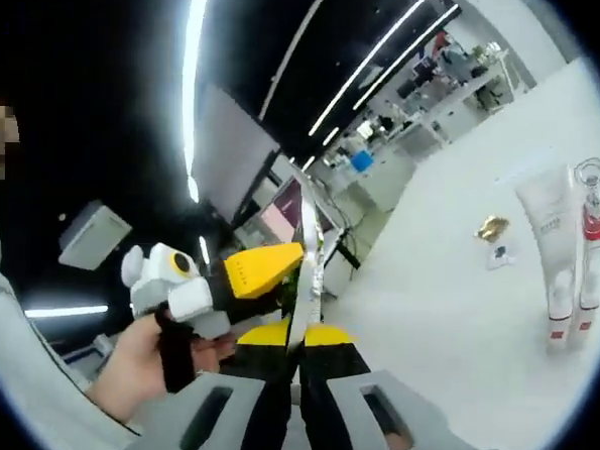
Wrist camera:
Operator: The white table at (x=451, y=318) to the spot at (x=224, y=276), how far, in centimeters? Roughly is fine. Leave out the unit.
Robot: 33
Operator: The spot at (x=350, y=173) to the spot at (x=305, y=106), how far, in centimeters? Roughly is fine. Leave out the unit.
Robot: 190
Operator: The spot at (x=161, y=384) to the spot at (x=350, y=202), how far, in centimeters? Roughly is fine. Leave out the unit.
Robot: 347
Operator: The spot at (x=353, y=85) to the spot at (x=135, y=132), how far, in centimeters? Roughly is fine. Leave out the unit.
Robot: 419
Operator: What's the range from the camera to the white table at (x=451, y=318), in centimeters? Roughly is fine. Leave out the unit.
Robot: 25
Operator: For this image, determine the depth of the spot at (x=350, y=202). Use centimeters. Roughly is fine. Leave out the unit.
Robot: 342
